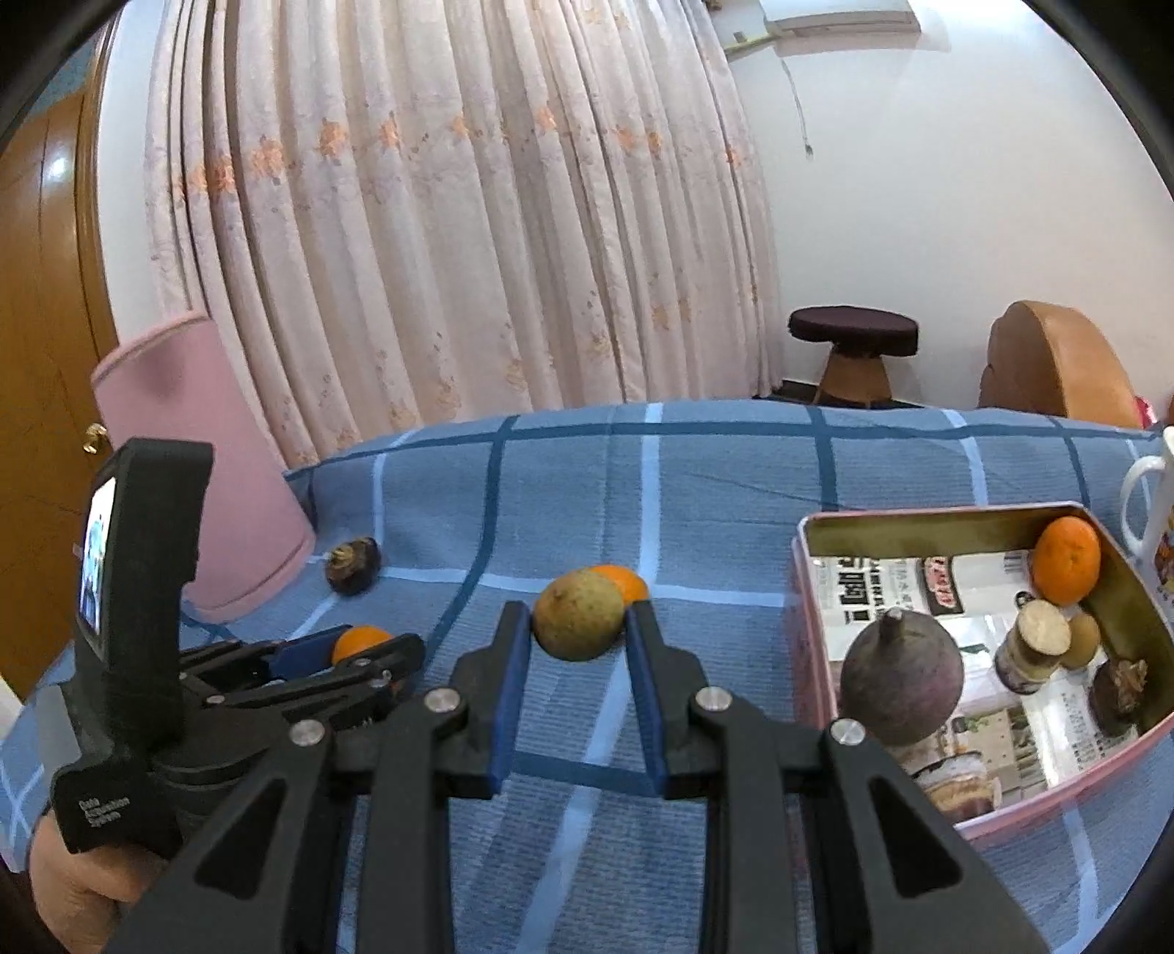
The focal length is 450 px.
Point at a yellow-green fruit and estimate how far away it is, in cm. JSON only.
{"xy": [580, 607], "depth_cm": 11.4}
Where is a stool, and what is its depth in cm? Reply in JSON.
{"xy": [862, 336], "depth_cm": 145.7}
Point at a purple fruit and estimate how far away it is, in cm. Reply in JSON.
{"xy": [902, 677], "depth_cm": 10.9}
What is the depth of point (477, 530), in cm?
29.4
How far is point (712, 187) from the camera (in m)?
1.566
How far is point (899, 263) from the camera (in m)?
1.560
